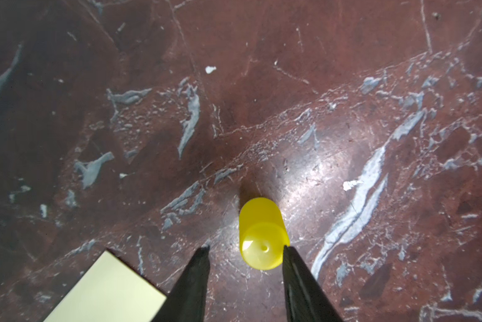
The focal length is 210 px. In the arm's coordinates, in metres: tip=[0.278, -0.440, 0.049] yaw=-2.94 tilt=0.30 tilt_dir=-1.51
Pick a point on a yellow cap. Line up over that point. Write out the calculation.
Yellow cap: at (263, 232)
Where the gripper would land: (244, 245)
Gap right in the image ~ 0.009 m
Gap up in the image ~ 0.006 m
Image right, in the arm's axes = (cos(yaw), sin(yaw)) = (cos(-2.94), sin(-2.94)) = (-0.980, -0.200)
Image up, in the arm's axes = (-sin(yaw), cos(yaw)) = (0.200, -0.980)
Move = gap right * image right + gap up * image up = 0.009 * (-0.980, -0.200) + 0.006 * (0.200, -0.980) = (-0.008, -0.008) m
Goal = tip + move = (0.278, -0.440) + (-0.008, -0.008) = (0.270, -0.448) m
Distance to move = sqrt((-0.008)**2 + (-0.008)**2) = 0.011 m
Lined up before moving (within 0.02 m)? 0.011 < 0.02, so yes
